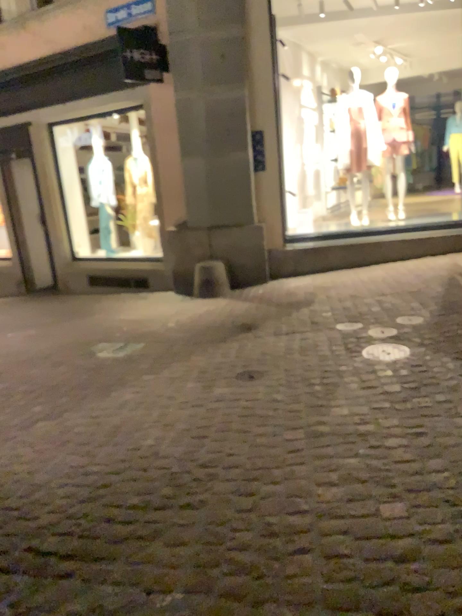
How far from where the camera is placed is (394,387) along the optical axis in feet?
9.62

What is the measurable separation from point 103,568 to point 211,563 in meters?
0.38

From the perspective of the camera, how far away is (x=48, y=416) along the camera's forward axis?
3.21 metres

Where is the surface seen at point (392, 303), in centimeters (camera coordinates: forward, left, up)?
(457, -143, -2)

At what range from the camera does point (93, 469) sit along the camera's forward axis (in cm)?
248

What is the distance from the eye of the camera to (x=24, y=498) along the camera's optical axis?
7.54 ft

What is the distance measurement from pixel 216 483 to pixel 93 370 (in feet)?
6.74

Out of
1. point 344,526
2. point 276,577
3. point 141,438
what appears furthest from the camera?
point 141,438

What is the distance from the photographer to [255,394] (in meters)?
3.12

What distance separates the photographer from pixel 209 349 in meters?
4.13

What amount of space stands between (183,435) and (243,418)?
0.34 metres

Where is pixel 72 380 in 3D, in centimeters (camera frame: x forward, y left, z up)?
(384, 117, -58)

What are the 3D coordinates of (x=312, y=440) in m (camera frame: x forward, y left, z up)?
(2.48, -0.40, -0.66)

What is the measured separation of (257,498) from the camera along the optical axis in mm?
2076

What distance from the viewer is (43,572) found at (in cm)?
182

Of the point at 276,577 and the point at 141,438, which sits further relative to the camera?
the point at 141,438

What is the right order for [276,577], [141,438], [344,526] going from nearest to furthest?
[276,577] < [344,526] < [141,438]

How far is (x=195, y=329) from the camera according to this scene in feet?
15.6

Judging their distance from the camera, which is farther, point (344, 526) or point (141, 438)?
point (141, 438)

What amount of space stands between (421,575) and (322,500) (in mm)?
476

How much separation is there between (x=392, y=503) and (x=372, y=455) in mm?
350

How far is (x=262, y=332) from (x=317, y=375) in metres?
1.14
